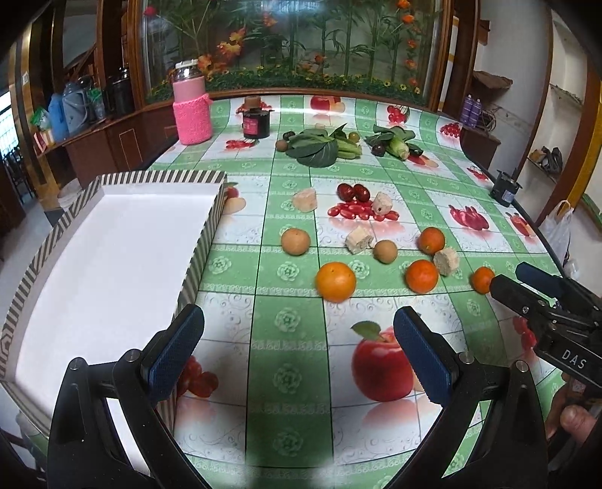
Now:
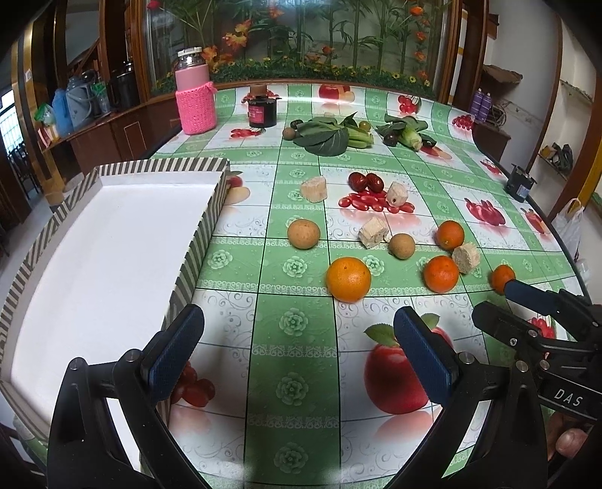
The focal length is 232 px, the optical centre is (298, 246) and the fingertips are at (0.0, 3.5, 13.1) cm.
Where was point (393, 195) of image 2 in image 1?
[378, 204]
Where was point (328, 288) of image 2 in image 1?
[318, 290]
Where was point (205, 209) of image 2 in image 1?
[207, 219]
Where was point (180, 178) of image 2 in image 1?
[181, 189]
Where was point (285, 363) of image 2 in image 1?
[280, 356]
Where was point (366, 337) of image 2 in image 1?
[353, 333]
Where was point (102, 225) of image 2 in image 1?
[107, 232]
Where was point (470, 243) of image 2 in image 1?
[450, 247]
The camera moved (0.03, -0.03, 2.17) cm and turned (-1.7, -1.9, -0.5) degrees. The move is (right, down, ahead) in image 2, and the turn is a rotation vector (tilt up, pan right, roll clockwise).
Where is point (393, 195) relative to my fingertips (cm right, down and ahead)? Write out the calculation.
Same point in image 1: (378, 204)
Lens distortion: small
With the camera's turn undone = (378, 204) rotated by (1.7, 1.9, 0.5) degrees = (388, 197)
Disparity in x = 388 - 393 = -5 px, too small to triangulate
Estimated depth ≈ 24.4 cm
Right of the camera ≈ 10.8 cm
Down from the camera ≈ -5.8 cm
From the fingertips = (right, down, depth) - fingertips = (10.8, -5.8, 24.4) - (0.0, 3.5, 13.1) = (10.8, -9.3, 11.3) cm
Between the fingers? no
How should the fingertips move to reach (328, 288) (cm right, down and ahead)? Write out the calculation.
Same point in image 1: (318, 290)
Lens distortion: small
With the camera's turn undone = (318, 290) rotated by (1.7, 1.9, 0.5) degrees = (325, 283)
Disparity in y = 283 - 288 = -5 px, too small to triangulate
Estimated depth ≈ 16.5 cm
Right of the camera = (x - centre x) × depth / focal length = (328 - 298) × 16.5 / 232 = 2.1 cm
Down from the camera = (y - centre y) × depth / focal length = (288 - 246) × 16.5 / 232 = 3.0 cm
From the fingertips = (right, down, depth) - fingertips = (2.1, 3.0, 16.5) - (0.0, 3.5, 13.1) = (2.1, -0.5, 3.4) cm
Between the fingers? no
